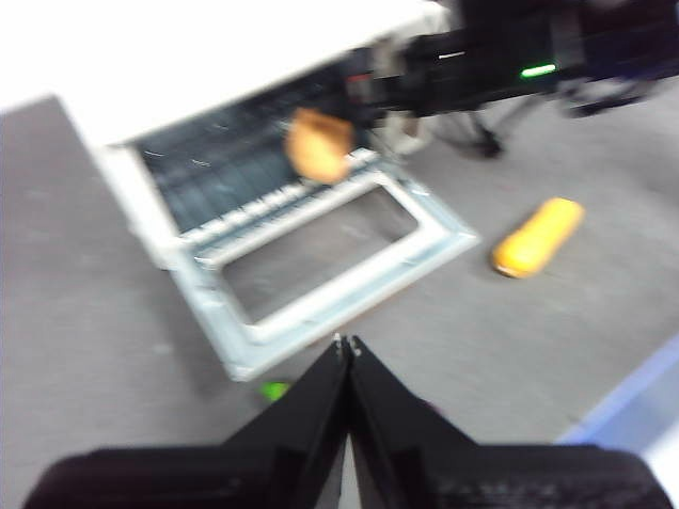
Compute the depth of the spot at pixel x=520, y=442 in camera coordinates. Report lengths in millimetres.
Its depth is about 438mm.
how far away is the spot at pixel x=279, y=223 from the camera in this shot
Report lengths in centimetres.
About 53.7cm.
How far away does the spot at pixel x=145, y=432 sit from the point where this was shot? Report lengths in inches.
17.8in or so.
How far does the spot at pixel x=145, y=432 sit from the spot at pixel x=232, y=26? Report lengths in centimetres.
Around 39.1cm.
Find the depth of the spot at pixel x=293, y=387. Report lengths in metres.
Roughly 0.099m from the viewpoint.
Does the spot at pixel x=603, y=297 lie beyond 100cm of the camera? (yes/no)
no
